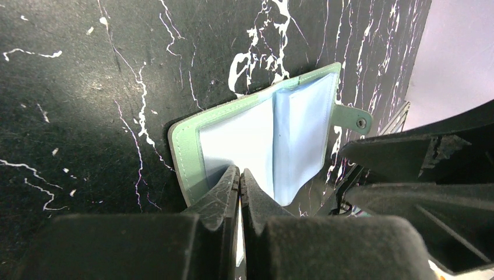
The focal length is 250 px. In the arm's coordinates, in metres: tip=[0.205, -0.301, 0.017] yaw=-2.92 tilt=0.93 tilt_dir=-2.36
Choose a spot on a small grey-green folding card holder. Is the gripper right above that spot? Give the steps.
Small grey-green folding card holder: pixel (263, 132)
Spot straight below the gripper: (230, 168)
Gap right in the picture ≈ 0.027 m
Gap up in the picture ≈ 0.016 m
Picture right, in the arm's axes = (cos(yaw), sin(yaw)) = (cos(-2.92), sin(-2.92)) = (-0.976, -0.220)
Picture up, in the arm's axes = (-sin(yaw), cos(yaw)) = (0.220, -0.976)
Move = gap right × picture right + gap up × picture up = 0.027 × (-0.976, -0.220) + 0.016 × (0.220, -0.976) = (-0.023, -0.022) m
Goal = tip + move = (0.205, -0.301) + (-0.023, -0.022) = (0.182, -0.323) m
Length of the move = √((-0.023)² + (-0.022)²) = 0.032 m
Lined up (within 0.02 m)? 0.032 ≥ 0.02, so no
